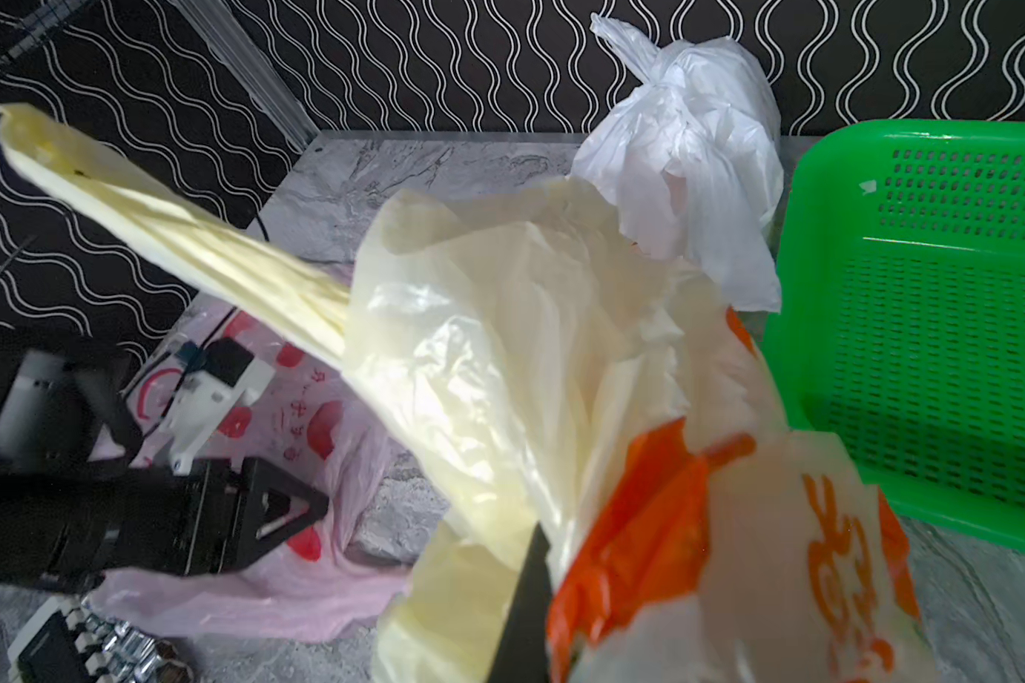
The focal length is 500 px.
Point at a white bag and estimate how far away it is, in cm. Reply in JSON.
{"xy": [677, 154], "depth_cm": 34.7}
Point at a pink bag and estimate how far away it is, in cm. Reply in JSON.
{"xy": [317, 586], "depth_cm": 38.8}
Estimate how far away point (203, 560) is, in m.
0.32
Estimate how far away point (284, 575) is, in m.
0.40
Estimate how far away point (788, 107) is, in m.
0.54
